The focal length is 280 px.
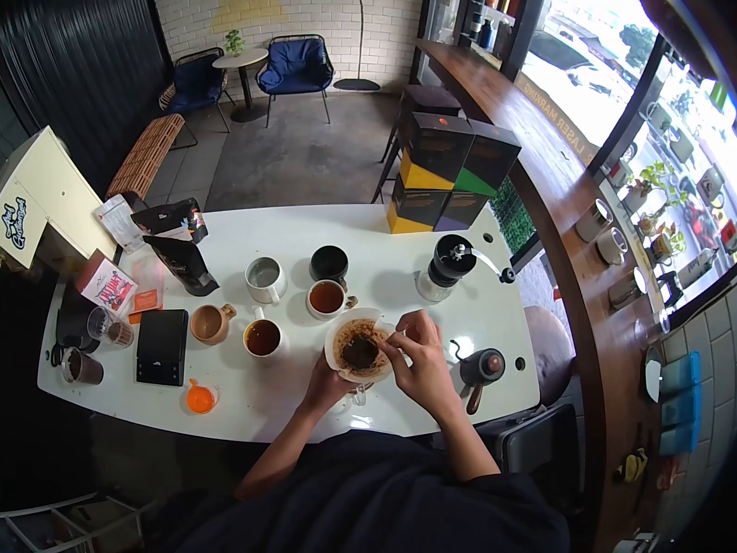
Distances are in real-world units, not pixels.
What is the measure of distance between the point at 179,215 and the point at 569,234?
3.352 ft

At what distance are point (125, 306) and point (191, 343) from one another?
24.5cm

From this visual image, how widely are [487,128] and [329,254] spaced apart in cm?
44.9

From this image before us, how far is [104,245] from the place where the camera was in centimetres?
52.6

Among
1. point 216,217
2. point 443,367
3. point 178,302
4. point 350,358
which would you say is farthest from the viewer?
point 216,217

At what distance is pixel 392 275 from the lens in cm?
67.2

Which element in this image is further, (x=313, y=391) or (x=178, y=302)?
(x=178, y=302)

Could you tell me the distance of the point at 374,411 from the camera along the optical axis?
536mm

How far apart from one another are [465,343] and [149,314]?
0.769 m

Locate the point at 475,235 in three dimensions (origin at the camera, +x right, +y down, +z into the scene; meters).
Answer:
(0.319, -0.120, 0.791)

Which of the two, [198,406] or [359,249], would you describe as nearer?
[198,406]

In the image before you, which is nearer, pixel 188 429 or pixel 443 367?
pixel 443 367

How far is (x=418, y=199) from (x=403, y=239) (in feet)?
0.459

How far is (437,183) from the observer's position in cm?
59.4

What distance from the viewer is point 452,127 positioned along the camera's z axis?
47.4cm

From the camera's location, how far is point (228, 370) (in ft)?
1.763

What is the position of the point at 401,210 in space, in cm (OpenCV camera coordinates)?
(8.1, -15.5, 65.8)

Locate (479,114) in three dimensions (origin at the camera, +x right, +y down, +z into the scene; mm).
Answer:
(453, -621, 917)

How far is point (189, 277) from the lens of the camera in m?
0.526

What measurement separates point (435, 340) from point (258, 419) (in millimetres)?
391

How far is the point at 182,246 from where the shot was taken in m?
0.470

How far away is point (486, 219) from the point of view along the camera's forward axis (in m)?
0.787

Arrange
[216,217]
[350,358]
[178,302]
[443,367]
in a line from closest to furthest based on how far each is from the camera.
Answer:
[443,367]
[350,358]
[178,302]
[216,217]
